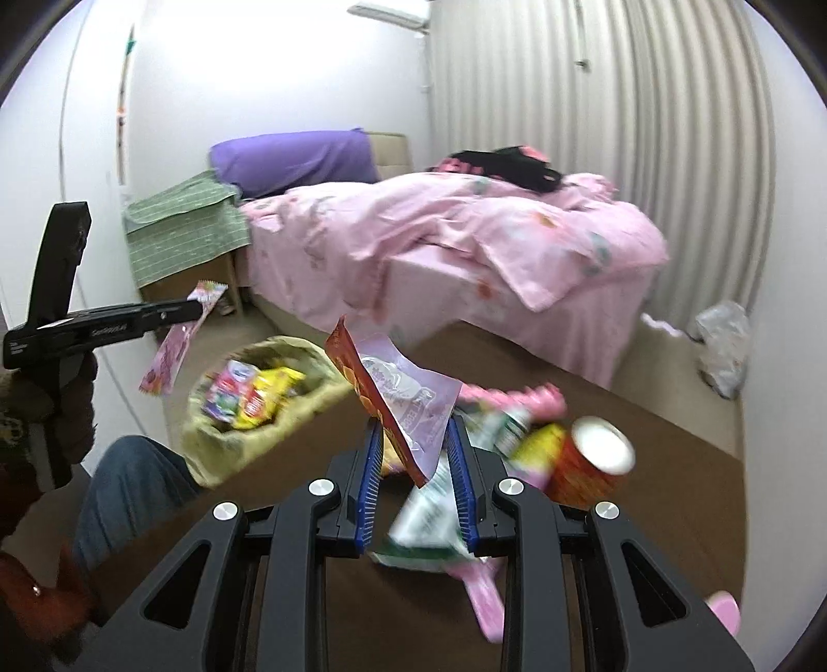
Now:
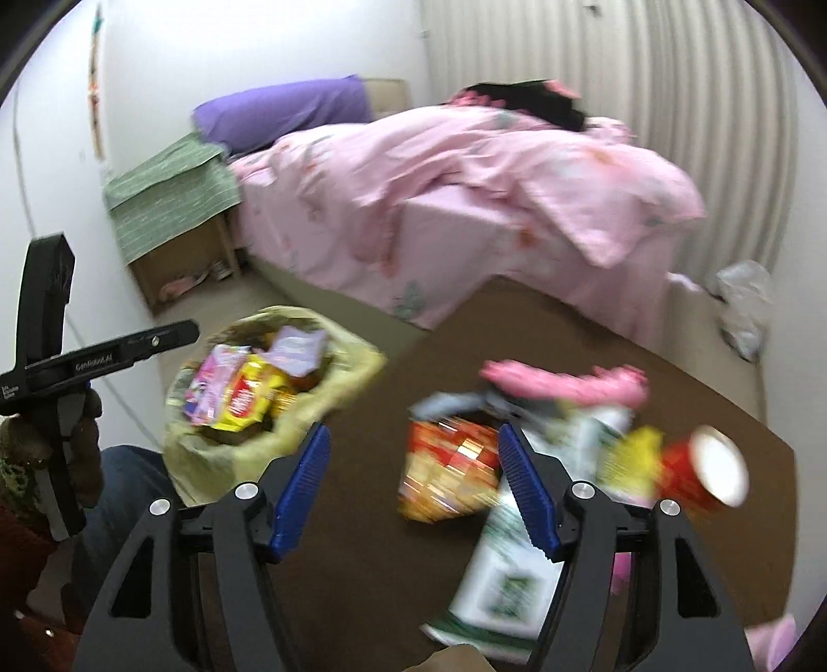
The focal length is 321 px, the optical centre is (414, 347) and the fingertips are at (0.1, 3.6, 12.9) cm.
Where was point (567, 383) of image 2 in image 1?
[494, 395]
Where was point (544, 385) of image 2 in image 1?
[475, 396]
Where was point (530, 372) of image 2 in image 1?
[468, 388]
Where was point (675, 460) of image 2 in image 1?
[566, 443]
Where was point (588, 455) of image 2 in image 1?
[496, 438]
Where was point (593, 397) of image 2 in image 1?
[515, 406]
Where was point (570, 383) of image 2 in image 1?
[496, 395]
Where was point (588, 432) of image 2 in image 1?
[495, 421]
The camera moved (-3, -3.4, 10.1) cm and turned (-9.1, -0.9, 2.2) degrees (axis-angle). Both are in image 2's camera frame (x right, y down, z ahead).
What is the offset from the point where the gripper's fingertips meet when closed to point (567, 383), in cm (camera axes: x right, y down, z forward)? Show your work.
Same point in image 1: (494, 395)
Lens distortion: too large to triangulate
Depth by eye ≈ 23.6 cm
Right of the camera ≈ 12.4 cm
Down from the camera ≈ 2.9 cm
Offset = (right, down, depth) - fingertips = (12.4, 2.9, 23.6) - (0.1, 3.6, 12.9) = (12.3, -0.7, 10.7) cm
Between the fingers? no
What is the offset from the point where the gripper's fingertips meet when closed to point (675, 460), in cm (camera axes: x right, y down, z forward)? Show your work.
Same point in image 1: (566, 443)
Lens distortion: too large to triangulate
Depth by eye ≈ 13.7 cm
Right of the camera ≈ 16.0 cm
Down from the camera ≈ 6.9 cm
Offset = (right, down, depth) - fingertips = (16.0, 6.9, 13.7) - (0.1, 3.6, 12.9) = (15.9, 3.3, 0.8) cm
Between the fingers? no
